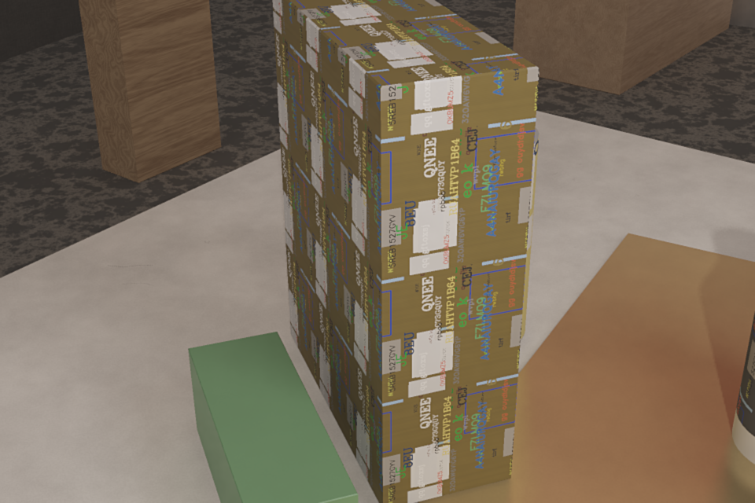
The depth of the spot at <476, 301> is 45 cm.
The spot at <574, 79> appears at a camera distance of 326 cm.
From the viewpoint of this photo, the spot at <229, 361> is 51 cm away.
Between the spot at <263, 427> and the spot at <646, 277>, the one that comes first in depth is the spot at <263, 427>.
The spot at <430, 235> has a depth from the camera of 43 cm.
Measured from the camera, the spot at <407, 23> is 47 cm away.
